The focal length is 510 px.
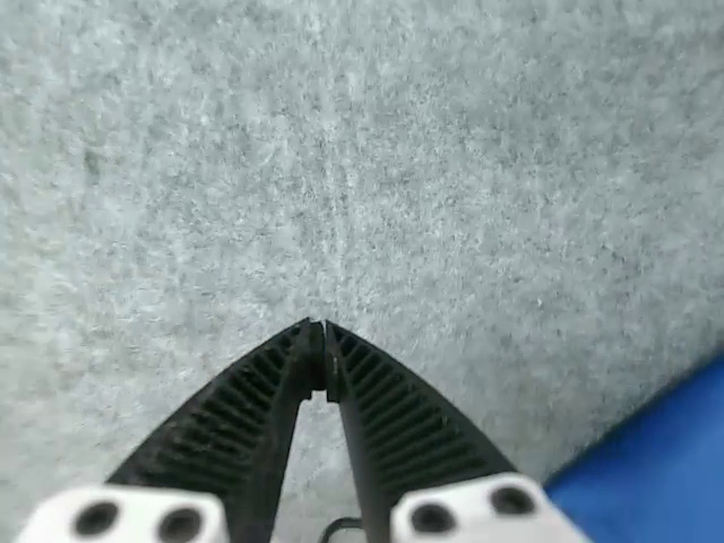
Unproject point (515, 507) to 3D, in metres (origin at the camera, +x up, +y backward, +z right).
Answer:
(-0.037, -0.078, 0.024)

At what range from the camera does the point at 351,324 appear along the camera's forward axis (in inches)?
8.66

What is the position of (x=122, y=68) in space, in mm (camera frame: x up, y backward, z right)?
(73, -192, -87)

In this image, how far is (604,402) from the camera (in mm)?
230

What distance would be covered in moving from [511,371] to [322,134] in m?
0.13

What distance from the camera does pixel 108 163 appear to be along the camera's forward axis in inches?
7.94

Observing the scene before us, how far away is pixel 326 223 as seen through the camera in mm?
208

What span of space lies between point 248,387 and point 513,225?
141 millimetres

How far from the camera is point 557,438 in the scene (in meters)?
0.23

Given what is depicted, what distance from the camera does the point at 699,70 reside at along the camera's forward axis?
19.5 centimetres

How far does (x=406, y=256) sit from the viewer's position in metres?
0.21

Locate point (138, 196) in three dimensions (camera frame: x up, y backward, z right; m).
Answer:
(0.027, -0.205, -0.086)

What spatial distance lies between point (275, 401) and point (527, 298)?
0.478 feet

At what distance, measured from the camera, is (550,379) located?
0.23 metres

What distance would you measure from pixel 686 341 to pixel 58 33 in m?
0.28

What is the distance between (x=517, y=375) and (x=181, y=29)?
0.19m

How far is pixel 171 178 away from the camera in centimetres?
20.3

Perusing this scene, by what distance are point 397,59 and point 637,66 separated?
9.0 centimetres
